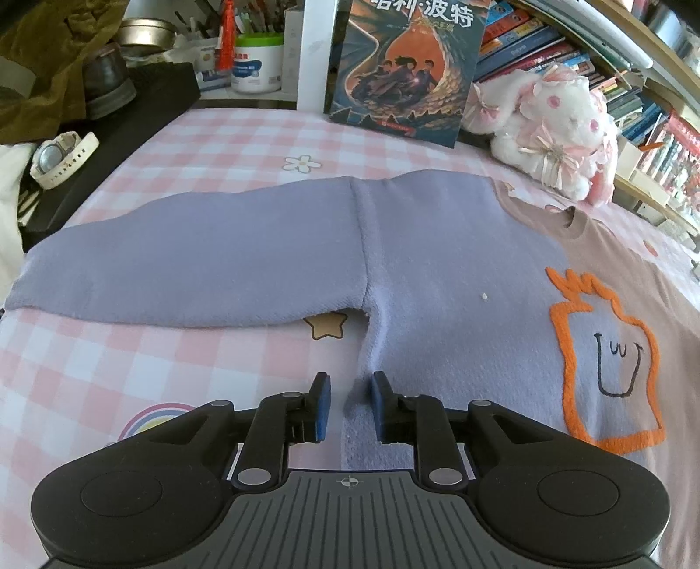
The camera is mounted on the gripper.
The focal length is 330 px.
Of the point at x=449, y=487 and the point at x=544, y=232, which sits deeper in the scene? That's the point at x=544, y=232.
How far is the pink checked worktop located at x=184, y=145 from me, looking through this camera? Depth: 31.3 cm.
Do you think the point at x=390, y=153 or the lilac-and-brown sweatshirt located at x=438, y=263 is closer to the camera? Closer: the lilac-and-brown sweatshirt located at x=438, y=263
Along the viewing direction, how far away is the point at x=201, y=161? Maybe 29.3 cm.
